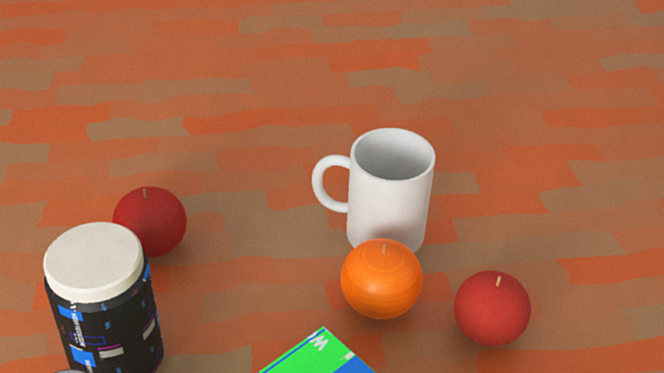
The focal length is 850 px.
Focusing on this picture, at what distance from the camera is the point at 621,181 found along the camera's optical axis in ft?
2.955

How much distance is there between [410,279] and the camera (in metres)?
0.720

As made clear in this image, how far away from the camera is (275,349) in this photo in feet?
2.392

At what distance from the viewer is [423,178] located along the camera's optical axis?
749mm

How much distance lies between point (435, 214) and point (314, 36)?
348 mm

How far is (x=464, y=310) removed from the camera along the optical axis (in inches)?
27.98

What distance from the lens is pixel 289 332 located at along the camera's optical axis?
743 mm

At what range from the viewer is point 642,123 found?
0.975m

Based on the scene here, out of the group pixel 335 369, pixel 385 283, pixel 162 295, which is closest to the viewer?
pixel 335 369

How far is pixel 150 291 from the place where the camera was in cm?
65.3

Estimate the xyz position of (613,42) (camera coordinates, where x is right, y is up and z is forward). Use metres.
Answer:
(0.367, 0.188, 1.100)

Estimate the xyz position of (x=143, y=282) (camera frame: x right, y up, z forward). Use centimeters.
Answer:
(-14.1, -7.2, 63.5)

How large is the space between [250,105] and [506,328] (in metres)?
0.426

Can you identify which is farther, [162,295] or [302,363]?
[162,295]

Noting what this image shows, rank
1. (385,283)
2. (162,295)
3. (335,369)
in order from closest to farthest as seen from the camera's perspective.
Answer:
1. (335,369)
2. (385,283)
3. (162,295)

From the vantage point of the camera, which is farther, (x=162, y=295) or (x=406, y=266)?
(x=162, y=295)

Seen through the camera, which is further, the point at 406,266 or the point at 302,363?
the point at 406,266

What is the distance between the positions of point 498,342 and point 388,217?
0.148 metres

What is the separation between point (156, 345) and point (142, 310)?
56mm

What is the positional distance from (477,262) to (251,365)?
0.788 ft

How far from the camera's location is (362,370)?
0.628 m

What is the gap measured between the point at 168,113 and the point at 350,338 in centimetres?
37.4

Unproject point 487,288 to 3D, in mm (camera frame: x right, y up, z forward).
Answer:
(130, -86, 708)
